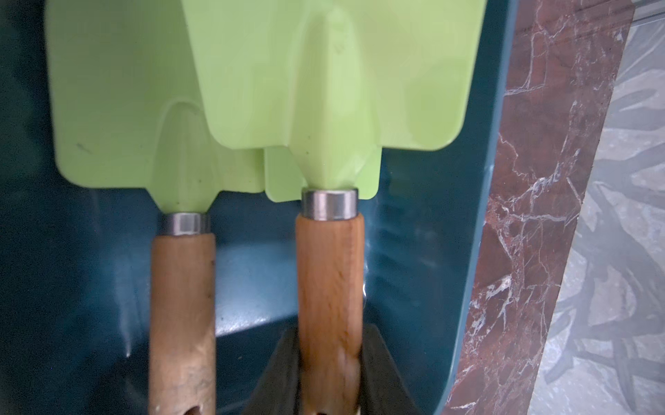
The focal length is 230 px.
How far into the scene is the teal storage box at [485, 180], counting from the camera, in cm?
Approximately 9.9 cm.
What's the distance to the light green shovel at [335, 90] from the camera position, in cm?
Approximately 5.9 cm.
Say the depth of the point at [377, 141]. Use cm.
Approximately 7.1 cm.
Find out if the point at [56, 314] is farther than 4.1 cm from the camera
Yes.
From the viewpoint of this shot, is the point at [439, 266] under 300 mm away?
Yes.
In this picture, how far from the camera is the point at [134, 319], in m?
Approximately 0.105 m.
